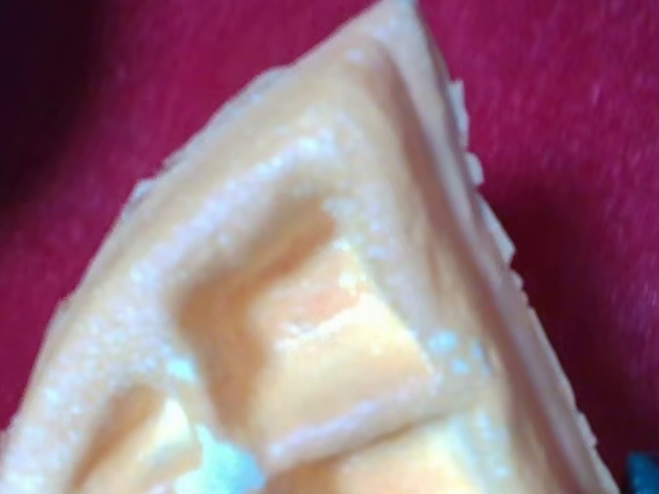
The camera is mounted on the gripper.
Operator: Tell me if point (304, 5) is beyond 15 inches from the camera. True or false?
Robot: False
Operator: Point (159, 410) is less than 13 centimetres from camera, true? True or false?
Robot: True
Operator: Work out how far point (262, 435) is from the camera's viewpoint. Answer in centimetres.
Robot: 8.7 centimetres
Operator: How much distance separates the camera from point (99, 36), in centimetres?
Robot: 15.6 centimetres
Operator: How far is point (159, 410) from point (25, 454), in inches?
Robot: 0.5 inches
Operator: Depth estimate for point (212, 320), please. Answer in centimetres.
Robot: 8.6 centimetres
